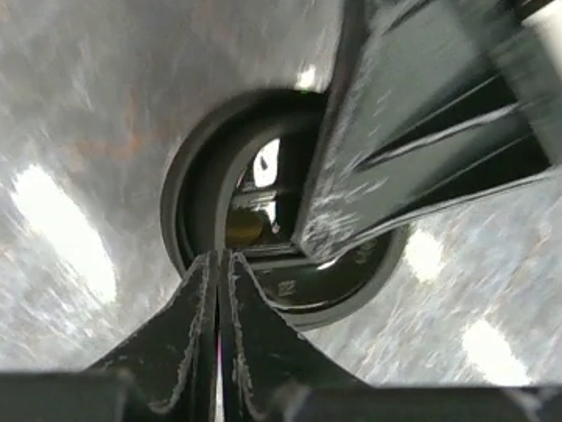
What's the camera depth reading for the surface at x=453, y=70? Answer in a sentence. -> The picture puts the surface at x=453, y=70 at a depth of 161mm.
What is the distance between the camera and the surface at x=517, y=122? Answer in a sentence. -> The surface at x=517, y=122 appears at a camera distance of 171mm.
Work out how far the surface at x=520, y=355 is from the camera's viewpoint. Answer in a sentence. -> The surface at x=520, y=355 appears at a camera distance of 370mm.
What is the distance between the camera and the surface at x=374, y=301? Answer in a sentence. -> Along the camera's viewing axis, the surface at x=374, y=301 is 338mm out.
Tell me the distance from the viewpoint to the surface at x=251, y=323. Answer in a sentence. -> The surface at x=251, y=323 lies at roughly 99mm from the camera.
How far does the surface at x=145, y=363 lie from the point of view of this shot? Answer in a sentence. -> From the lens, the surface at x=145, y=363 is about 82mm away.
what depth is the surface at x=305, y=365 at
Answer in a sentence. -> The distance from the camera to the surface at x=305, y=365 comes out to 84mm.
